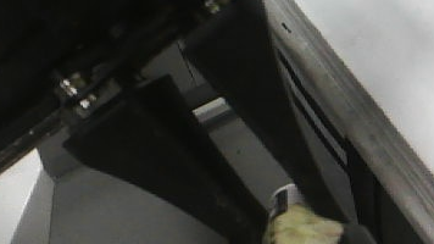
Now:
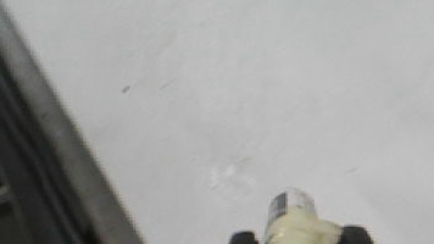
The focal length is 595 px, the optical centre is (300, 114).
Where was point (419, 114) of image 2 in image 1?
out of view
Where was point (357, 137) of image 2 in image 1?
out of view
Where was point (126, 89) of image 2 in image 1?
out of view
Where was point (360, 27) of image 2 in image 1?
out of view
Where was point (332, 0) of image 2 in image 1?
out of view
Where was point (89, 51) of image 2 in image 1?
out of view
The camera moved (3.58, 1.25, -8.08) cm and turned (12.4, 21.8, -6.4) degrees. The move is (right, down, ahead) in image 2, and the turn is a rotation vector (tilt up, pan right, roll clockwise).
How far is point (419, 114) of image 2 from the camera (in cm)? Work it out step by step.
Match in image 1: out of view, so can't triangulate
Depth: about 28.5 cm
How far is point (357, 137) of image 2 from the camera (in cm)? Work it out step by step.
Match in image 1: out of view, so can't triangulate
Depth: about 29.3 cm
